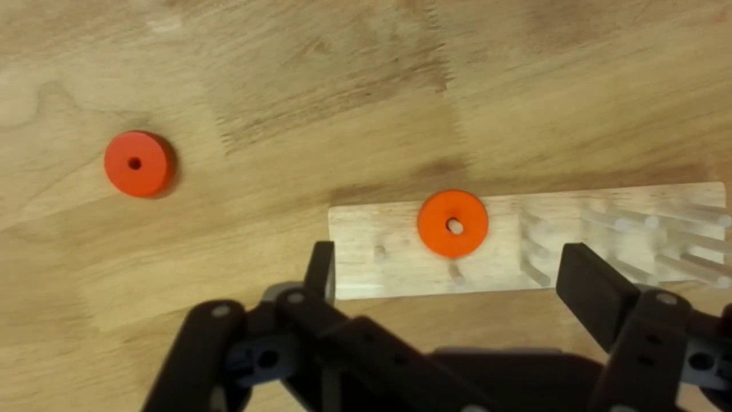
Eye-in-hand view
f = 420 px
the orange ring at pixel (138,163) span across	4 cm
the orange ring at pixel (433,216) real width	4 cm
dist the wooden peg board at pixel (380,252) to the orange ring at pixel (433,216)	4 cm
